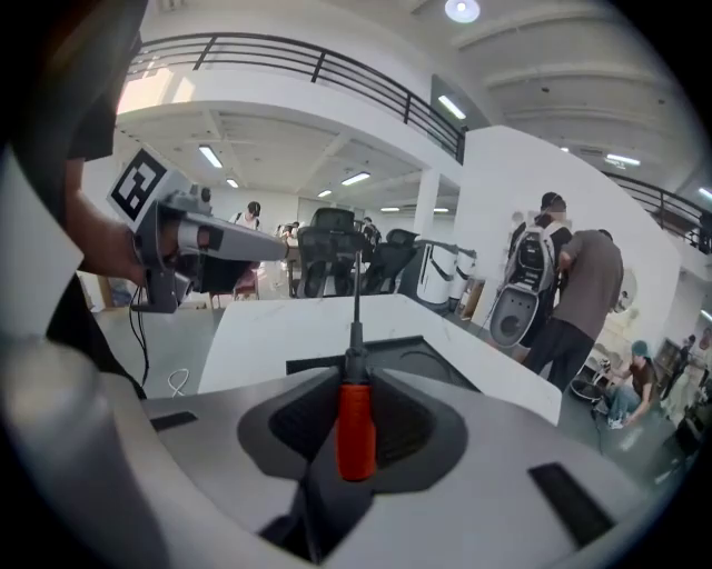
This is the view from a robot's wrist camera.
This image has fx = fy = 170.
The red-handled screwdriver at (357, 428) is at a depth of 8.7 cm.
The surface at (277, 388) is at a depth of 7.5 cm.
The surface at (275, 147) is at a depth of 241.9 cm.
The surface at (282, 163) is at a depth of 314.5 cm.
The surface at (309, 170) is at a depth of 345.3 cm.
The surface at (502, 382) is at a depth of 29.9 cm.
